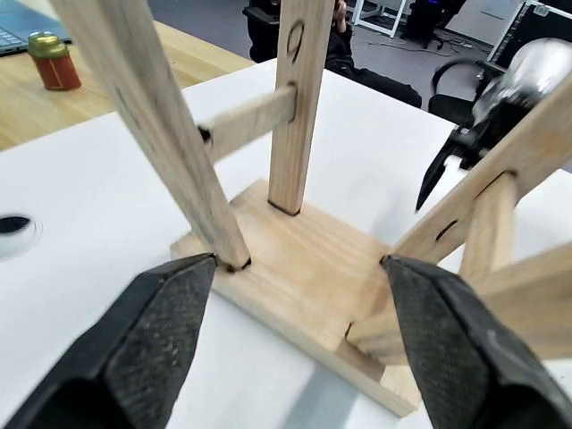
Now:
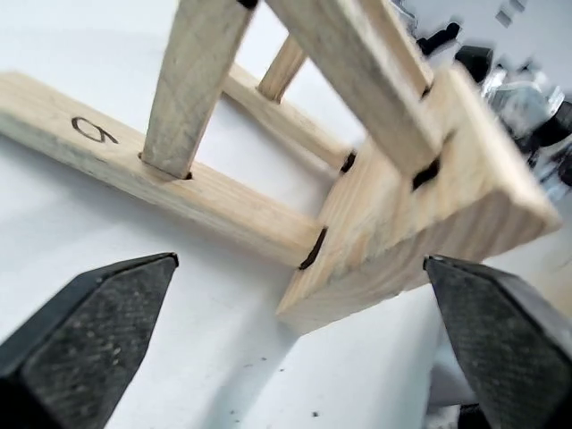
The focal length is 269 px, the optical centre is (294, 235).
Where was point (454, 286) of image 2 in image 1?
on the gripper
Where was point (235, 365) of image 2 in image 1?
out of view
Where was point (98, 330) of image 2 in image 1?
on the gripper
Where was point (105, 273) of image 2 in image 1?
on the gripper
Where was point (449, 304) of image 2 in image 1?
on the gripper
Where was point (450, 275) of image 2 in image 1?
on the gripper
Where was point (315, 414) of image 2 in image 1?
out of view
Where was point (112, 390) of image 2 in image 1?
on the gripper
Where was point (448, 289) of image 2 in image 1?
on the gripper
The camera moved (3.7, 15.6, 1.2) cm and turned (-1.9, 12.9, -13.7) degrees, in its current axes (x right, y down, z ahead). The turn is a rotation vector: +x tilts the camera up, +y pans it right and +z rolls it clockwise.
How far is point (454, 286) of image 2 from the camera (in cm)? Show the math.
Same point in image 1: it moves with the camera, so can't triangulate
Depth by eye ≈ 7.8 cm
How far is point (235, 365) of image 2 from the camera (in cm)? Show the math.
Same point in image 1: out of view, so can't triangulate
Depth by eye ≈ 14.4 cm
